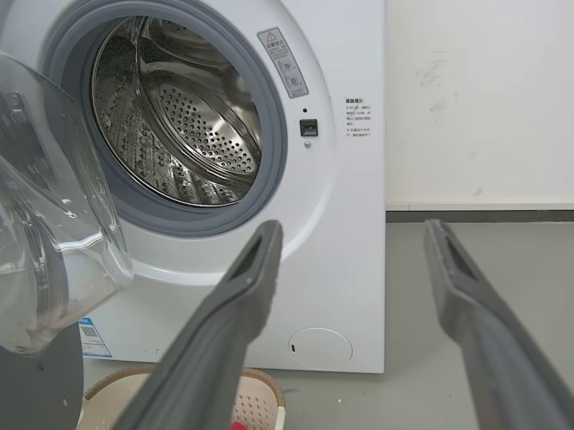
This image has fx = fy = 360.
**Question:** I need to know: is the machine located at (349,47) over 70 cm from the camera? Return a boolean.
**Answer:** false

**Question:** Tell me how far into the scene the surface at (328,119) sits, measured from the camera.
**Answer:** 45.0 cm

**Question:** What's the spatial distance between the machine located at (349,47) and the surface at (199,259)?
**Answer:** 39.8 cm

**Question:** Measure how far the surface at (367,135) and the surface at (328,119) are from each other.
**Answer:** 5.4 cm

